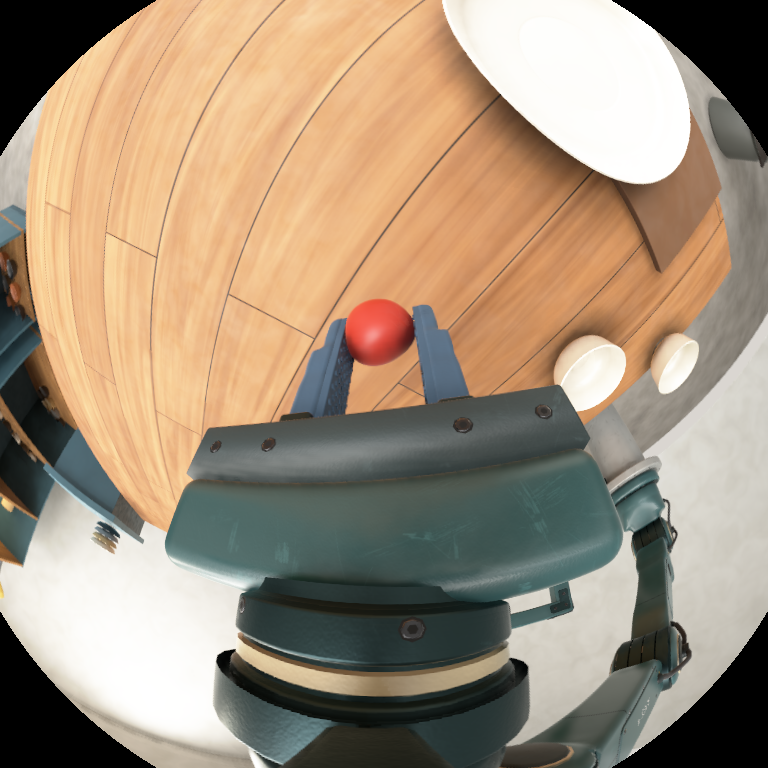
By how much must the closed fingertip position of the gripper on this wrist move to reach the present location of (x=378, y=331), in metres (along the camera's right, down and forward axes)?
(-0.002, 0.008, -0.028)

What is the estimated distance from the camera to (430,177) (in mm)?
204

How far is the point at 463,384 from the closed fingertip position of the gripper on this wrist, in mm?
75

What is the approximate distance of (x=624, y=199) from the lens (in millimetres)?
173

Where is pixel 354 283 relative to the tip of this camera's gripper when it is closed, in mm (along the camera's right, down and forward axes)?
(-32, -79, 135)

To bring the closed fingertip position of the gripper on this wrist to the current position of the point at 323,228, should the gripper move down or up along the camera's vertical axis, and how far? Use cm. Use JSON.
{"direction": "up", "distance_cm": 12.8}

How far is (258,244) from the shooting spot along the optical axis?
0.25 metres

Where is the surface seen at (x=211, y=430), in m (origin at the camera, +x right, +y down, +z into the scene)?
(-0.057, 0.015, 0.076)

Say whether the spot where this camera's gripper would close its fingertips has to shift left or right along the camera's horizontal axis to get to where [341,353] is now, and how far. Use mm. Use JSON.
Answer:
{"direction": "left", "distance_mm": 19}

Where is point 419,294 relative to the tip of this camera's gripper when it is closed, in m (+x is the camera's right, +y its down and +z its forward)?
(0.041, -0.069, 0.142)

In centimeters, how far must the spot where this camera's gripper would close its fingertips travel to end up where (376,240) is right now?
15.5

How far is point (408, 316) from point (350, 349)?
1.31 inches

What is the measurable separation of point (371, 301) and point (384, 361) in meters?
0.03

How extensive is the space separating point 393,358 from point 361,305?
1.22 inches

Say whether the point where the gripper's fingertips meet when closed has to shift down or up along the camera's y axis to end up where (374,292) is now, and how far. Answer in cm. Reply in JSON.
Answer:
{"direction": "up", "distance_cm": 7.1}

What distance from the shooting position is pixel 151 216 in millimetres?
202

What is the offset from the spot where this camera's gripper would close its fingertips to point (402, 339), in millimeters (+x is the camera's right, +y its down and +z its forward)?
(9, 11, -23)

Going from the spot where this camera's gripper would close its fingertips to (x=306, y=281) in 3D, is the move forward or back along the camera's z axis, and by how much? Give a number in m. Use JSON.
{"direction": "forward", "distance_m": 0.132}

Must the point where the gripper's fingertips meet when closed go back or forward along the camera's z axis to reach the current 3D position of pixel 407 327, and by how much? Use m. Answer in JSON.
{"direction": "back", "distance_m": 0.021}

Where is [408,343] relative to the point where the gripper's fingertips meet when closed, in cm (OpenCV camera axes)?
(1.3, 1.2, -1.7)
